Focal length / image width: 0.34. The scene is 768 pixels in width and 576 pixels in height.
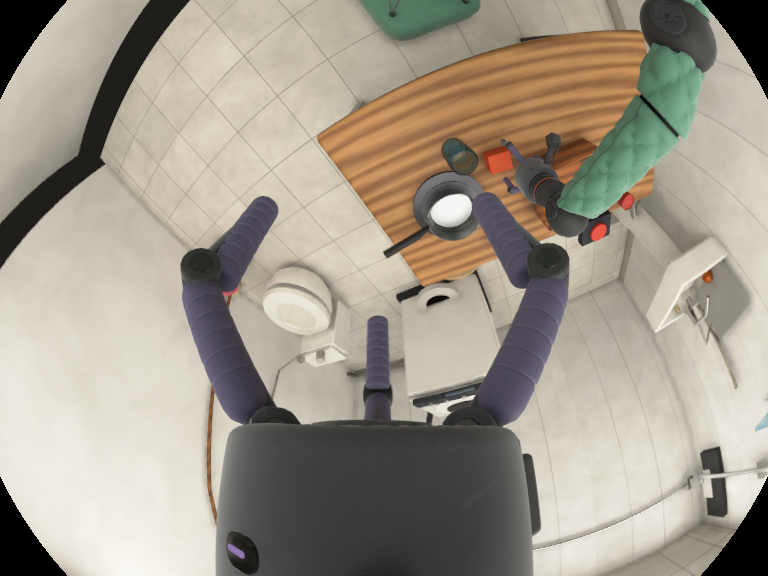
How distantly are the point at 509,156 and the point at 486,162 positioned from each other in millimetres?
60

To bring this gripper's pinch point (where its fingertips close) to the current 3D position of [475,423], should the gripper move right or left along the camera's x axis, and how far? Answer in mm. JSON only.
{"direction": "right", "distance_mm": 25}

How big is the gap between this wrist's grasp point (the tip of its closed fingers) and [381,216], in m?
0.577

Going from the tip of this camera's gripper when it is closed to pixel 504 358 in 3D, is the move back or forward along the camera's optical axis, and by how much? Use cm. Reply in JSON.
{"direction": "back", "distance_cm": 7.0}

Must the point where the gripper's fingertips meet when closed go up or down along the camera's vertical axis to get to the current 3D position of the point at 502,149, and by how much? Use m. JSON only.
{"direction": "up", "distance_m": 0.310}

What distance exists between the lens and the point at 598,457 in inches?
46.45

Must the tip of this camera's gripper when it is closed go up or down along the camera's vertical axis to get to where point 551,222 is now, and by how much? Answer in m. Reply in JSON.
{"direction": "up", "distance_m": 0.086}

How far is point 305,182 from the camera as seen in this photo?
1.305 meters

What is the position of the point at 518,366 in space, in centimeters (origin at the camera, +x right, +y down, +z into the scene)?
(3.3, 1.9, 5.5)

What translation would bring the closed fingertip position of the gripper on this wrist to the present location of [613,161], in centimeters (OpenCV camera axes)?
(28.4, -13.6, 7.0)

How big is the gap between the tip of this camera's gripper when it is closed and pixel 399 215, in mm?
578

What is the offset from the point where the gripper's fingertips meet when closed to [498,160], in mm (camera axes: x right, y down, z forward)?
(272, -280, 383)

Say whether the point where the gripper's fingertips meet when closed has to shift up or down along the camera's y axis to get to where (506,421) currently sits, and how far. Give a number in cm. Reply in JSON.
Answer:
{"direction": "down", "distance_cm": 5.1}

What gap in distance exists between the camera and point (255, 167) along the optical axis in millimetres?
1207

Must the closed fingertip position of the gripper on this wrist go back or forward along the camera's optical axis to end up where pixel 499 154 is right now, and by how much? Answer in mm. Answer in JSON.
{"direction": "forward", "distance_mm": 372}

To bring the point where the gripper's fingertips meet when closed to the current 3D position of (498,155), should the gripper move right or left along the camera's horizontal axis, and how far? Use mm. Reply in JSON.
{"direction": "right", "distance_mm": 269}

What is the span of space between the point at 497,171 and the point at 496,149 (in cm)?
5.6

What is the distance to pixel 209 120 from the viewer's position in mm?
955

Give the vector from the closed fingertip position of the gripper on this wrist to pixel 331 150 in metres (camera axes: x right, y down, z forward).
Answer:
(-0.119, -0.303, 0.408)

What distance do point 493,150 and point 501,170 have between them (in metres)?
0.053
